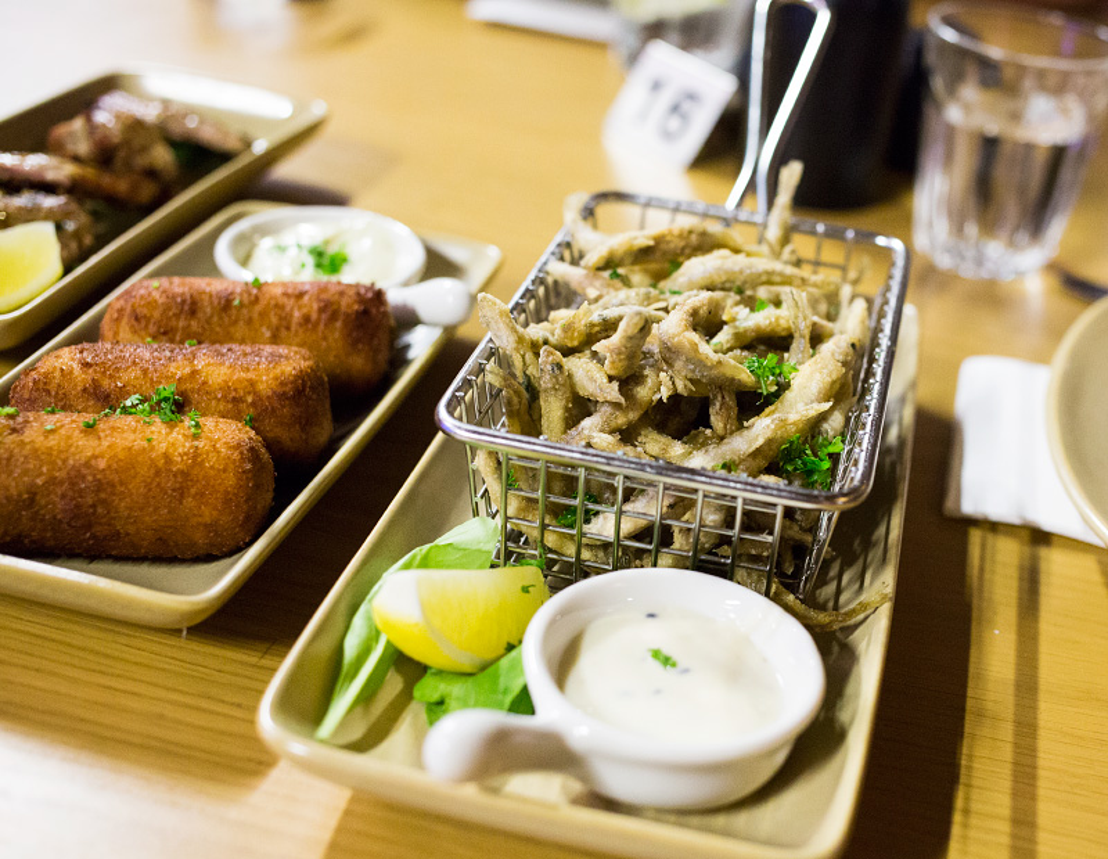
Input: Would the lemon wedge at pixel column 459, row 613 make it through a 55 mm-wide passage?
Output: yep
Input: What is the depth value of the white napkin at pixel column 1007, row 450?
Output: 478 mm
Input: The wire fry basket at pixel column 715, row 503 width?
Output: 107 mm
